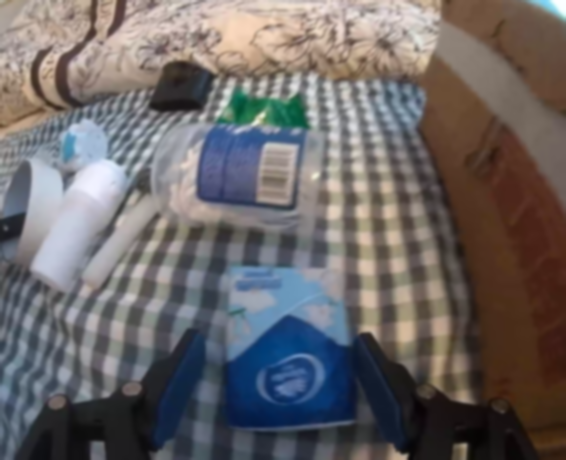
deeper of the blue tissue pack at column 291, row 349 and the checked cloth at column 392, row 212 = the checked cloth
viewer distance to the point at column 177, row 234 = 16.7 centimeters
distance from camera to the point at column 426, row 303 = 12.8 centimeters
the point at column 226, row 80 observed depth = 28.9 centimeters
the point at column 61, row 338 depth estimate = 12.2 centimeters
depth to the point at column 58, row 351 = 11.6 centimeters
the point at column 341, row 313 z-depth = 11.8 centimeters
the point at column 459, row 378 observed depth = 10.3 centimeters
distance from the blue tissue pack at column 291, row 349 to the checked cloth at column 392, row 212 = 11.2 centimeters
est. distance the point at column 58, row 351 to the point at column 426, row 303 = 21.8 centimeters
